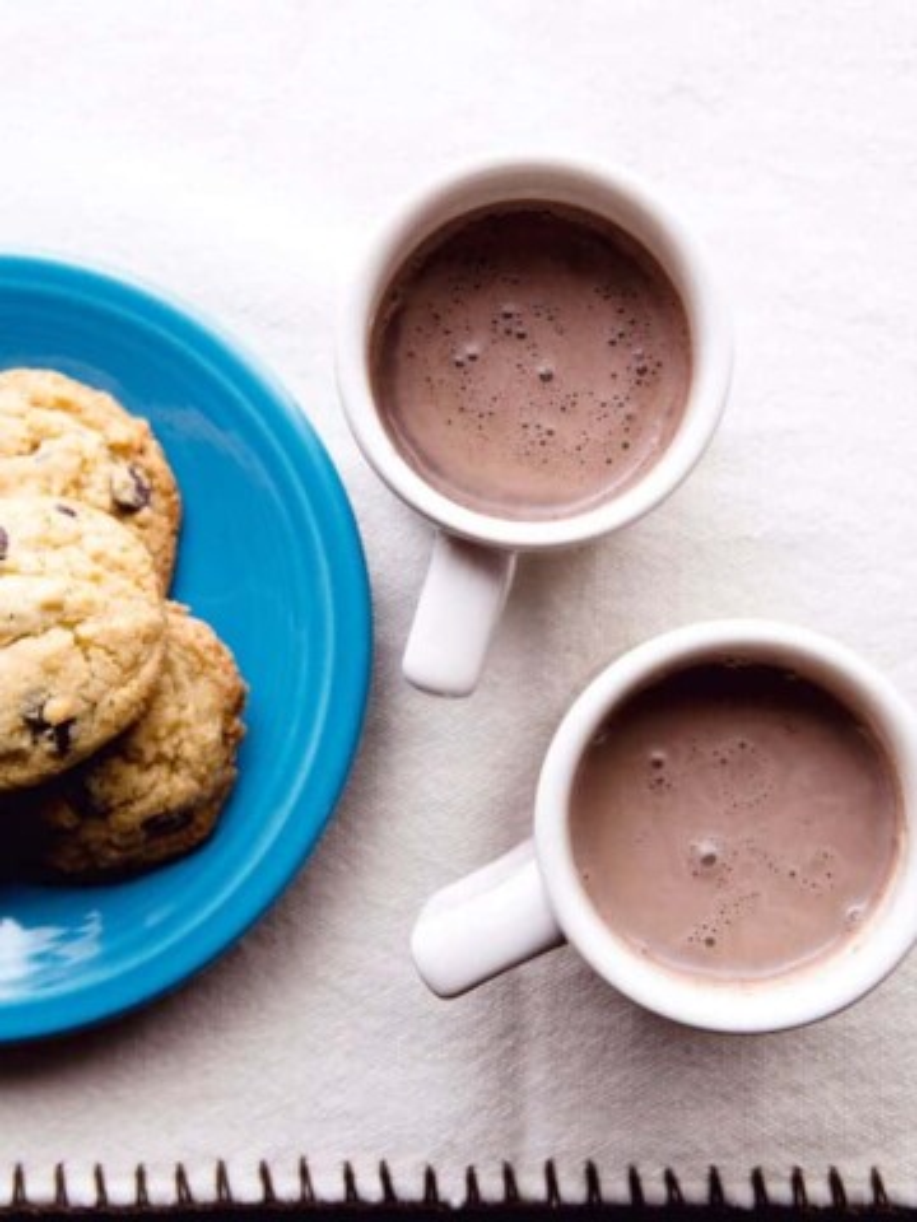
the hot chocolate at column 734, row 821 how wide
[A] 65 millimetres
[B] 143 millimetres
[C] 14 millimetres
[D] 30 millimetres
A
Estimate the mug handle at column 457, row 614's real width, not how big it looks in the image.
15 millimetres.
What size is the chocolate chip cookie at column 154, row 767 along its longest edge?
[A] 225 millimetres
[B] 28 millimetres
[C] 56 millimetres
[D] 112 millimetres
C
